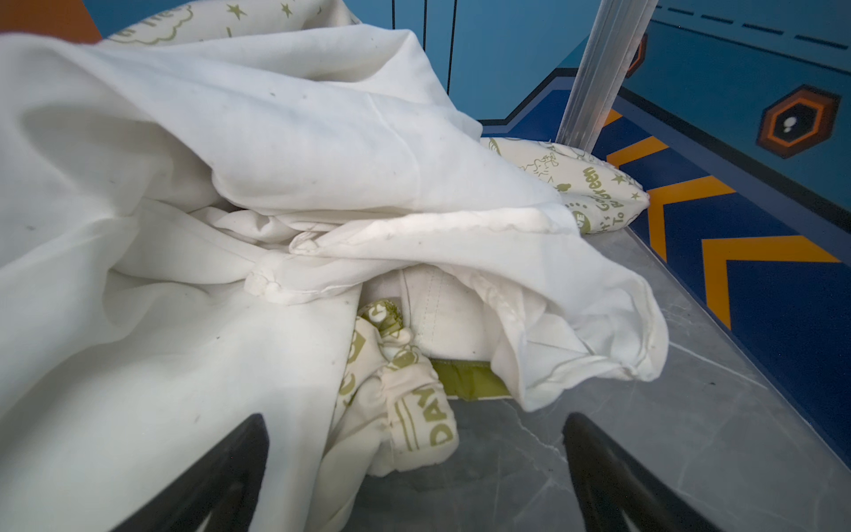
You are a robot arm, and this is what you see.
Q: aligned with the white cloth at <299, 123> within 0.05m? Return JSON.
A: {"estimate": false}
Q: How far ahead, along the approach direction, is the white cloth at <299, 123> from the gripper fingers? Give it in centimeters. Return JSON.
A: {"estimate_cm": 4.8}
